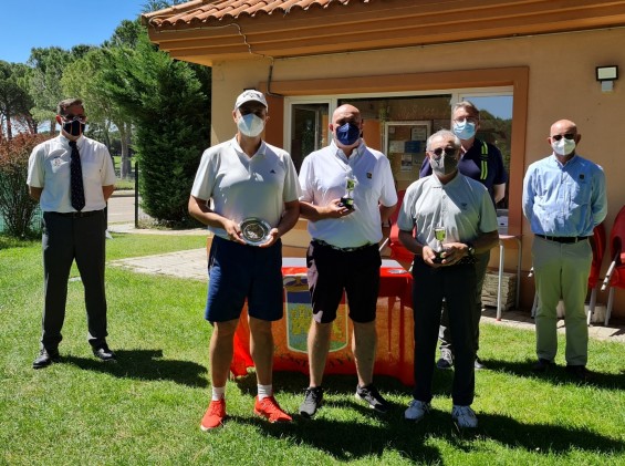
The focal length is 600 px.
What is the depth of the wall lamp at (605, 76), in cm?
618.8
